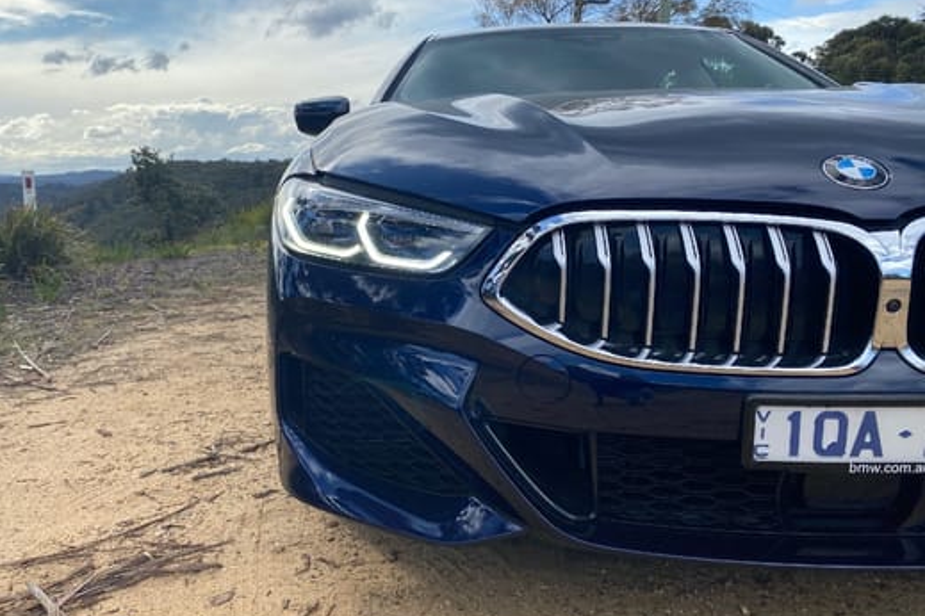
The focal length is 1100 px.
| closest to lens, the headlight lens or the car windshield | The headlight lens. |
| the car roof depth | 3.8 m. |
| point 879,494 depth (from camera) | 2.0 m. |
